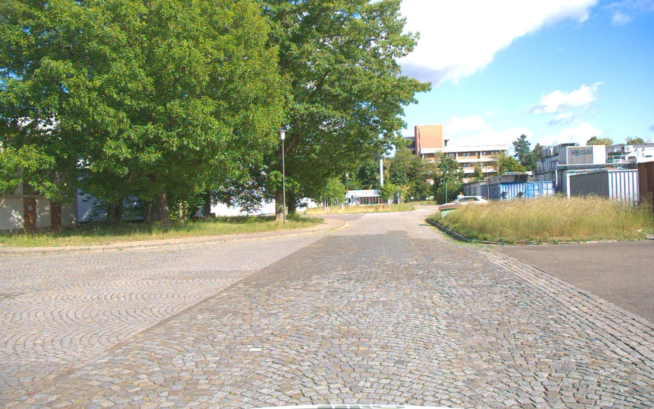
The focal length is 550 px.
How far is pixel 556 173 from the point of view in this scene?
50.1 m

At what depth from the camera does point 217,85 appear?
2452cm

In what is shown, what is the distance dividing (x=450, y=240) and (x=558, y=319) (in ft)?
46.9

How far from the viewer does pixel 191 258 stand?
16.6 meters

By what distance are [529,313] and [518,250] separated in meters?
9.02

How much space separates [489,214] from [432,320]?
48.9 ft

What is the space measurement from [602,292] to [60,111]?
64.4ft

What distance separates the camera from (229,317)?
7.31 meters

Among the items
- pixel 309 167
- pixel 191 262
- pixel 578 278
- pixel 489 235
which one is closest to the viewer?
pixel 578 278

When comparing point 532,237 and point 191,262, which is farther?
point 532,237

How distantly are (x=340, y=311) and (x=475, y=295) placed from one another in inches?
96.9

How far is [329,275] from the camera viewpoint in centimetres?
1141

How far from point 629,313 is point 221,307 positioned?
555cm

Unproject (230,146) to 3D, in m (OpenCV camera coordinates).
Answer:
(-4.54, -2.33, 24.58)

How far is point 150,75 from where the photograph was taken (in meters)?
21.1

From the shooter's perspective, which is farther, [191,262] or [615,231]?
[615,231]

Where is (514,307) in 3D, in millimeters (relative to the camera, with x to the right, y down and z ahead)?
(2495, 1391, 7523)

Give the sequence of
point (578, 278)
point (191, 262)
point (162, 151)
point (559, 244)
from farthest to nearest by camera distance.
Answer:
point (162, 151) → point (559, 244) → point (191, 262) → point (578, 278)

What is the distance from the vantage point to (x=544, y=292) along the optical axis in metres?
8.87

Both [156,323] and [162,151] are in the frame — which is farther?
[162,151]

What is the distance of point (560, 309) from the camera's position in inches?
295

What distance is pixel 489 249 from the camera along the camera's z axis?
54.5 ft

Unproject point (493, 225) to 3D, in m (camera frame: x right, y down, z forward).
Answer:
(5.88, 0.86, 20.14)
